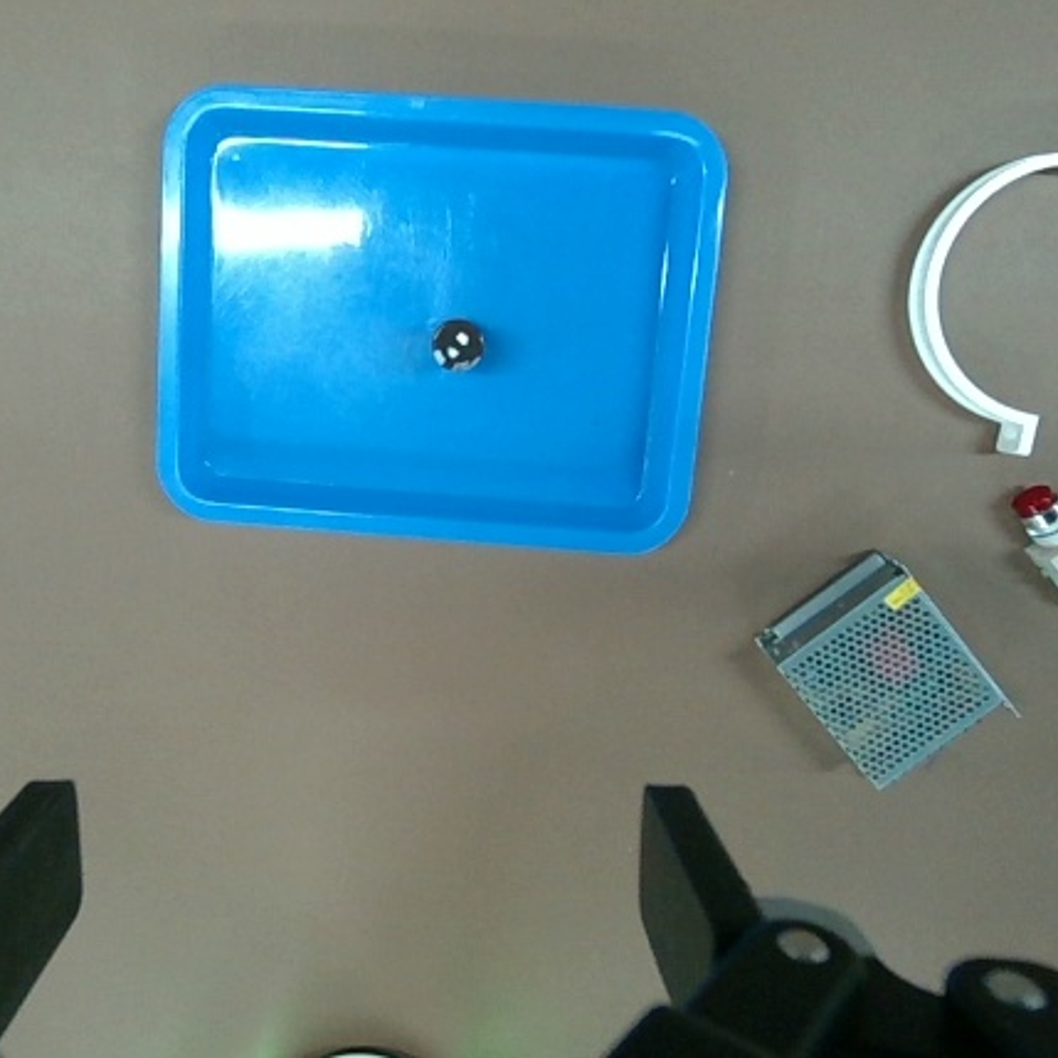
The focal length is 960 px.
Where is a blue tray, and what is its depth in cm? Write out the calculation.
Pixel: (344, 225)
Edge pixels: (161, 296), (709, 337)
Size in pixels = √((709 - 161)² + (337 - 296)²) = 550 px
Physical size ≈ 33.7 cm
Distance = focal length · physical size / size in pixels = 960 · 33.7 / 550 = 58.8 cm
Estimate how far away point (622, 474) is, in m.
0.618
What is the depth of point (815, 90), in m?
0.572
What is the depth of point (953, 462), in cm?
60.8
